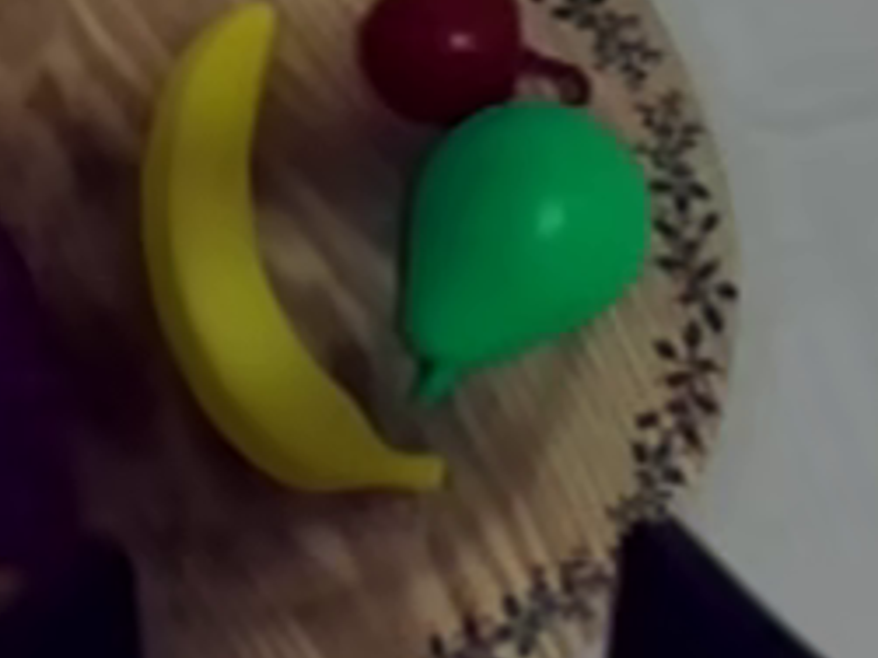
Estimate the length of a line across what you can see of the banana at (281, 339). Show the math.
Real size ≈ 12.4 cm
Edge pixels: (178, 62), (337, 489)
Size in the image = √((337 - 178)² + (489 - 62)²) = 456 px
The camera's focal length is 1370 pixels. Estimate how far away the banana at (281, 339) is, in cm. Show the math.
Depth = focal length · real size / size in the image = 1370 · 12.4 / 456 = 37.3 cm
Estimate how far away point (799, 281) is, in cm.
43.4
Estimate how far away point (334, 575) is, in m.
0.382
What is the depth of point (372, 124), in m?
0.402
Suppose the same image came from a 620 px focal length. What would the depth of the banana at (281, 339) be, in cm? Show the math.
Depth = focal length · real size / size in the image = 620 · 12.4 / 456 = 16.9 cm
